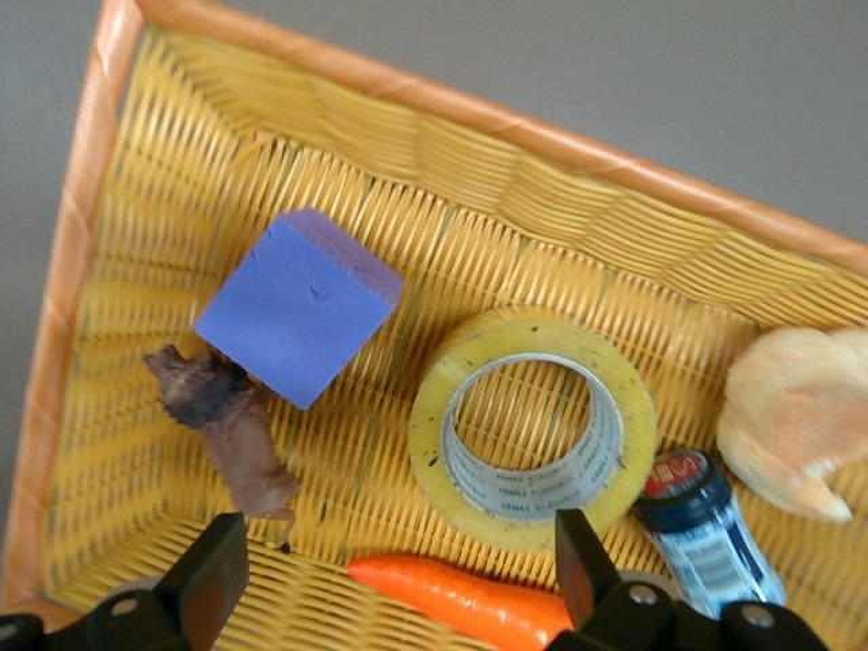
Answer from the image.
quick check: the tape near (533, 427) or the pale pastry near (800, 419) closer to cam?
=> the pale pastry
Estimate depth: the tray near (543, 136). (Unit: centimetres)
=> 19.5 centimetres
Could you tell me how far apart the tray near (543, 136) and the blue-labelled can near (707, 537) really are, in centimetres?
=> 19.6 centimetres
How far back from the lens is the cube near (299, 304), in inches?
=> 8.3 inches
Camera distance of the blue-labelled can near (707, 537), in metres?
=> 0.242 metres
